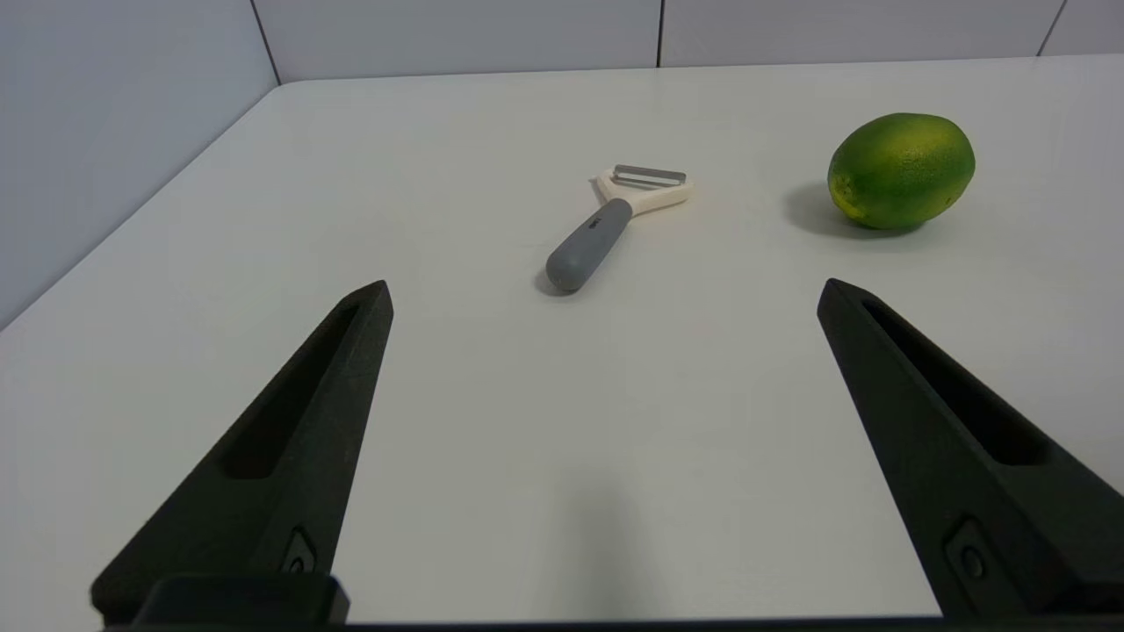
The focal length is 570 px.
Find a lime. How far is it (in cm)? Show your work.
Location: (903, 161)
Opposite edges: (875, 120), (925, 220)
Apparent size = √((925 − 875)² + (220 − 120)²) = 112 px
Actual size ≈ 6.4 cm
Depth = focal length × actual size ÷ apparent size = 570 × 6.4 ÷ 112 = 32.6 cm
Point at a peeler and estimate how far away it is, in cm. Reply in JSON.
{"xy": [642, 190], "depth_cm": 38.6}
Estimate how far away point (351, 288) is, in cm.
31.5
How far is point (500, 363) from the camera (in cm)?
26.6
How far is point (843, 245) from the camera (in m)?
0.333
